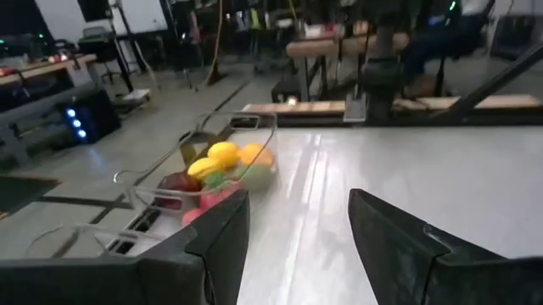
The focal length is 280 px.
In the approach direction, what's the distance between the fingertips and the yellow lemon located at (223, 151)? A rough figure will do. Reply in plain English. About 0.41 m, forward only.
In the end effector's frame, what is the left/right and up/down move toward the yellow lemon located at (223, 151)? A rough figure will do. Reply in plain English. Go 0.11 m to the left and 0.12 m down.
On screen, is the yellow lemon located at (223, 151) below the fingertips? No.
